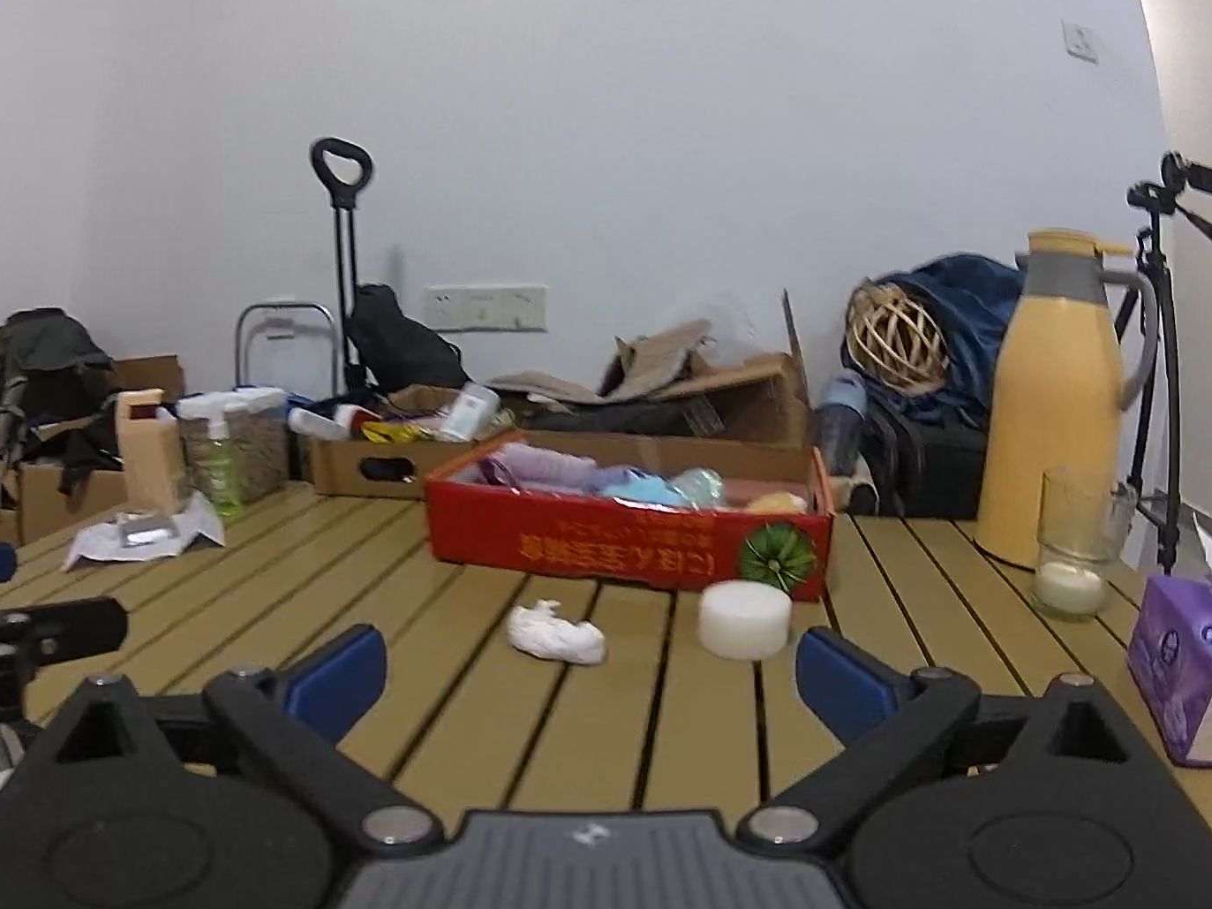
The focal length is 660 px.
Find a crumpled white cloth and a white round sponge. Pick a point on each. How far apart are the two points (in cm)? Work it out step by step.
Crumpled white cloth: pixel (554, 633), depth ~ 40.0 cm
White round sponge: pixel (744, 618), depth ~ 38.8 cm
Offset across the image ~ 11.7 cm
Depth offset = 40.0 - 38.8 = 1.2 cm
Distance = sqrt(offset across the image**2 + depth offset**2) = sqrt(11.7**2 + 1.2**2) = 11.8 cm
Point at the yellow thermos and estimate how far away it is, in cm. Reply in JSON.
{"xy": [1056, 406], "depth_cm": 46.4}
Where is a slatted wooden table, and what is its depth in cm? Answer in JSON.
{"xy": [416, 592], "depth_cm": 48.6}
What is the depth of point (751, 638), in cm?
38.7
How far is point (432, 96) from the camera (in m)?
1.159
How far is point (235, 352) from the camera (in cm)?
136.2
